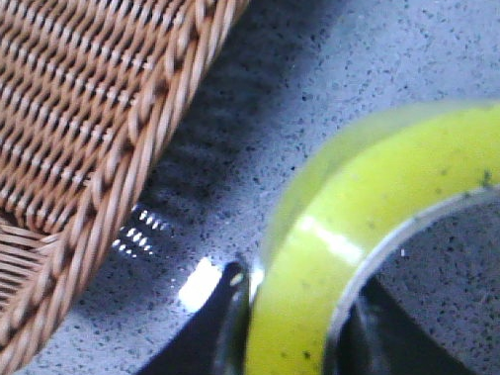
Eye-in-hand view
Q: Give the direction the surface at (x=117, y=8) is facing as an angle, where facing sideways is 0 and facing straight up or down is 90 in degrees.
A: 88
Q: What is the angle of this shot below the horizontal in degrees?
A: 77
